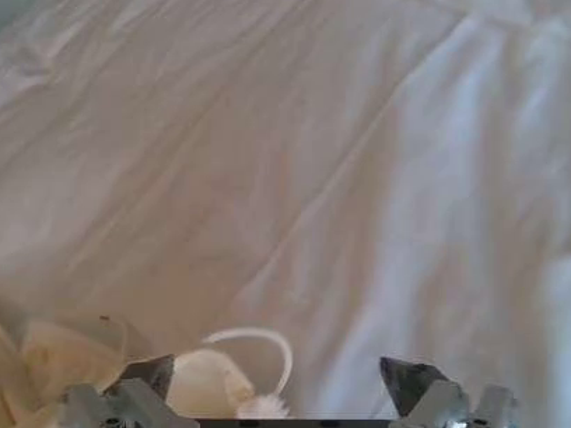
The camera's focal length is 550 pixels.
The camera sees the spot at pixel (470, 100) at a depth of 33 centimetres.
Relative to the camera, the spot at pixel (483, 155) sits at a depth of 30 centimetres.
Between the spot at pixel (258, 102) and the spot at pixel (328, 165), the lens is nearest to the spot at pixel (328, 165).
